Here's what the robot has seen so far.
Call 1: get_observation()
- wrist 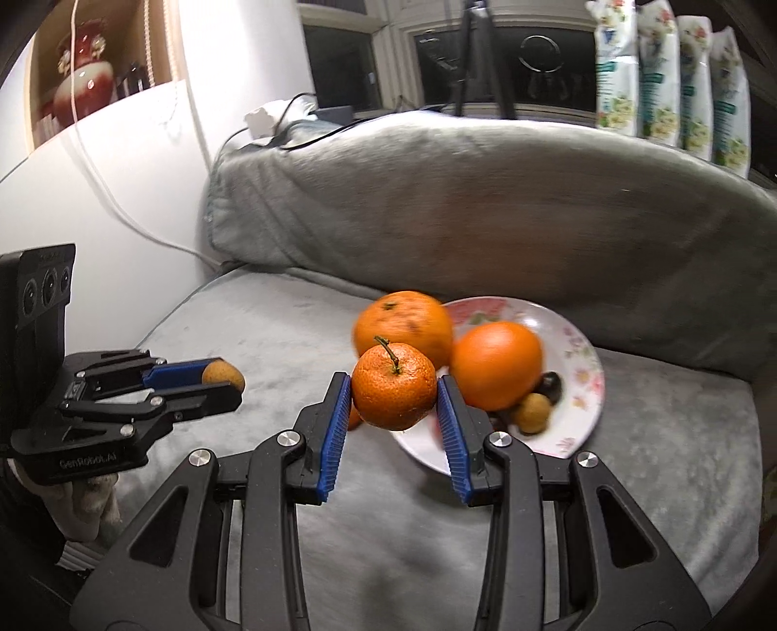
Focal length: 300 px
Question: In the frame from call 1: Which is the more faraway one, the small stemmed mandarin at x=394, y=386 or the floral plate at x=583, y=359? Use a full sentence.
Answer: Comparing how far the small stemmed mandarin at x=394, y=386 and the floral plate at x=583, y=359 are from the camera, the farther is the floral plate.

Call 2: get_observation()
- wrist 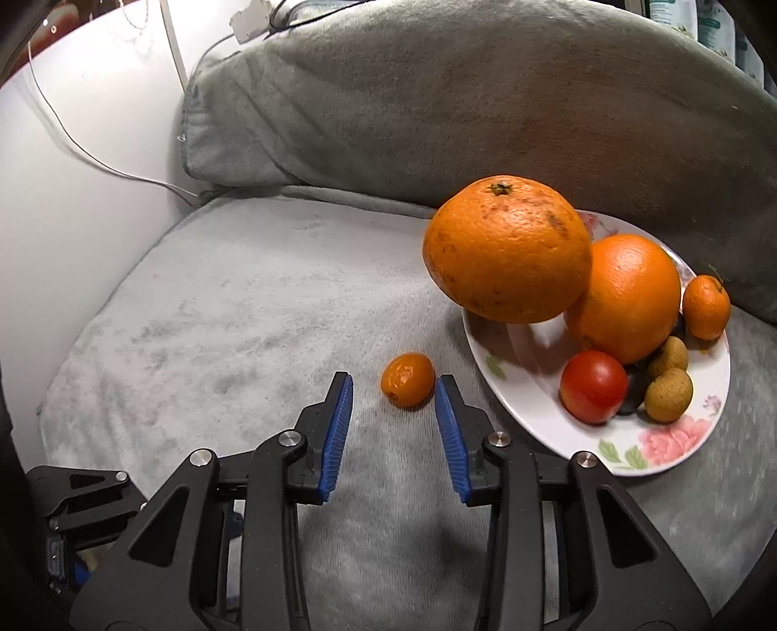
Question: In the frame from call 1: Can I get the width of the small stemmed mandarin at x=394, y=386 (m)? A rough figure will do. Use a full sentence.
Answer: In reality, the small stemmed mandarin at x=394, y=386 is 0.04m wide.

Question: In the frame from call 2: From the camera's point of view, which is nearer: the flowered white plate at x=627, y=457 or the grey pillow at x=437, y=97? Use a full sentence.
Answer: Checking the flowered white plate at x=627, y=457 against the grey pillow at x=437, y=97, the one with less depth is the flowered white plate.

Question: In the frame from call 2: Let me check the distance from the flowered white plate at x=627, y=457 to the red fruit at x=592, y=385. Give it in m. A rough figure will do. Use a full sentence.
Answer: In the real scene, the flowered white plate at x=627, y=457 and the red fruit at x=592, y=385 are separated by 0.04m, point to point.

